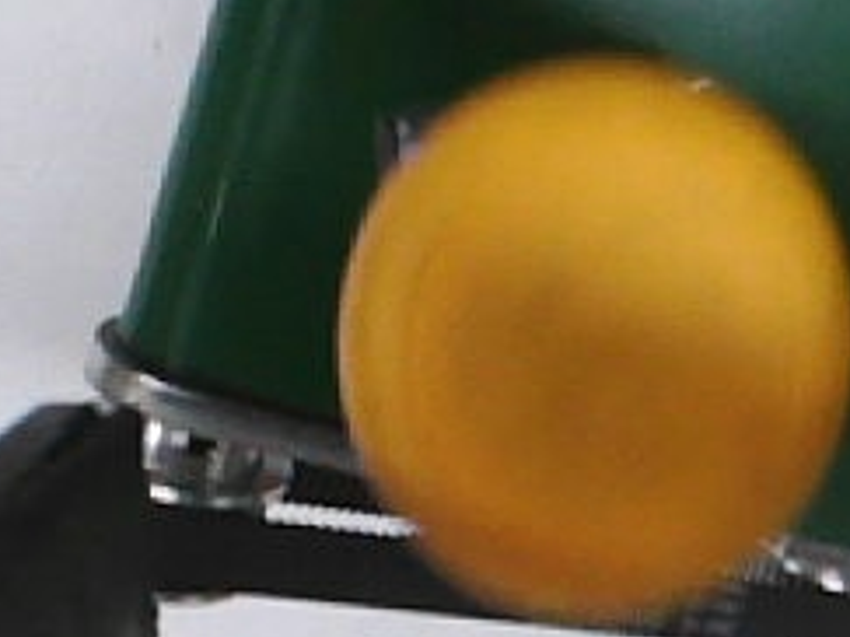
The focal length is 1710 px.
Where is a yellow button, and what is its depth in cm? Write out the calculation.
Position in the image: (599, 330)
Endpoints: (387, 495), (810, 172)
Size in the image = √((810 − 387)² + (495 − 172)²) = 532 px
Actual size ≈ 4.6 cm
Depth = focal length × actual size ÷ size in the image = 1710 × 4.6 ÷ 532 = 14.8 cm
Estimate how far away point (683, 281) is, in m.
0.140
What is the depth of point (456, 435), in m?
0.140
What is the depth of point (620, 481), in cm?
14.0
